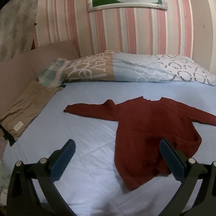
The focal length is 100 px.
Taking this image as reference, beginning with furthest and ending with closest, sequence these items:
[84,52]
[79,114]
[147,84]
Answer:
1. [84,52]
2. [147,84]
3. [79,114]

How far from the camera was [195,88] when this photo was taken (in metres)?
0.671

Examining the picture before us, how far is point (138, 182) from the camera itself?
0.250 meters

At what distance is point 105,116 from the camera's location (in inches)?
22.15

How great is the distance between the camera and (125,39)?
145.5cm

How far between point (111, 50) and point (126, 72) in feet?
2.918

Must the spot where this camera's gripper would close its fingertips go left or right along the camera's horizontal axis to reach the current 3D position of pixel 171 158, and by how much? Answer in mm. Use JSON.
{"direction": "right", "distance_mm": 46}

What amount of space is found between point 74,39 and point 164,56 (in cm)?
163.9

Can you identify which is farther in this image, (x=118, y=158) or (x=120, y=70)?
(x=120, y=70)

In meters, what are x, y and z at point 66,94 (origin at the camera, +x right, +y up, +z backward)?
(-0.369, 0.124, -0.861)

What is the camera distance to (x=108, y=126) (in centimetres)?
50.5

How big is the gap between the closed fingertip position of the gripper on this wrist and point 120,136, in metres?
0.322

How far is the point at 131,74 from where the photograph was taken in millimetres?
849

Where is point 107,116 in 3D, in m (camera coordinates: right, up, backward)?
(-0.003, -0.045, -0.563)

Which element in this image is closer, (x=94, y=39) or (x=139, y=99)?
(x=139, y=99)

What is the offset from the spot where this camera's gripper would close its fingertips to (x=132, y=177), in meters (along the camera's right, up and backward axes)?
(0.064, -0.192, -0.142)

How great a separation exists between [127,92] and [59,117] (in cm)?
51.0

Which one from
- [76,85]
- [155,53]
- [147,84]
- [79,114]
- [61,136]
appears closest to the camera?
[61,136]

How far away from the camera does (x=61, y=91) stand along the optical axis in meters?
0.936

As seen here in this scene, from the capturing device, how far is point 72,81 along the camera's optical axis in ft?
3.566

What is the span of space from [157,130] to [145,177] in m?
0.238

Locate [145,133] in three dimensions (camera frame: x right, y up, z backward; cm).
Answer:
(16.8, -11.3, -42.6)

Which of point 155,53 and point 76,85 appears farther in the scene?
point 155,53

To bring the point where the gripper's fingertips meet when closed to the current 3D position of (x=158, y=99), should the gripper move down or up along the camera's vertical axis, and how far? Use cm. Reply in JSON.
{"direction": "up", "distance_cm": 9.8}

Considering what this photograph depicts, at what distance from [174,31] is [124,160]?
2001 mm

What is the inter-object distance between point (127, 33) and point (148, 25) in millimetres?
409

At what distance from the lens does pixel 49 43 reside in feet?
3.819
